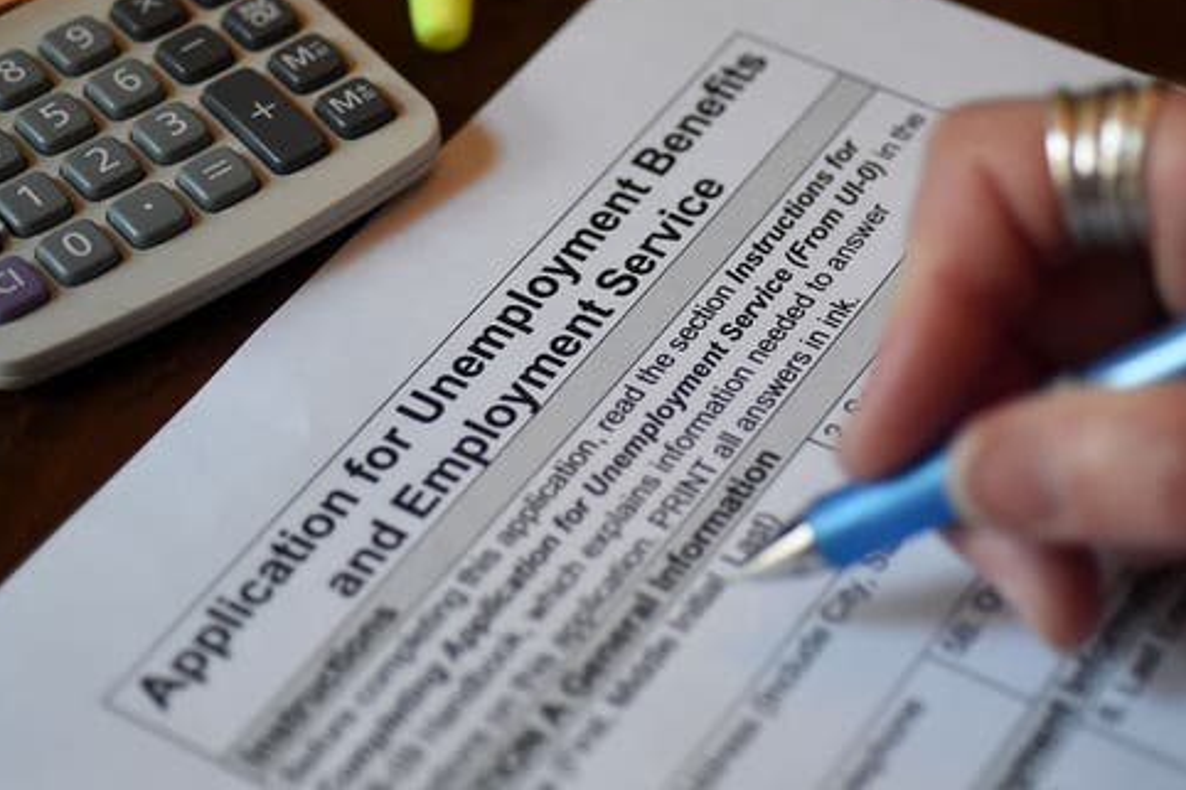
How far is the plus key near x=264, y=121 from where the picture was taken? 49.1 centimeters
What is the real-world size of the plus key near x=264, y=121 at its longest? 2.0 centimeters
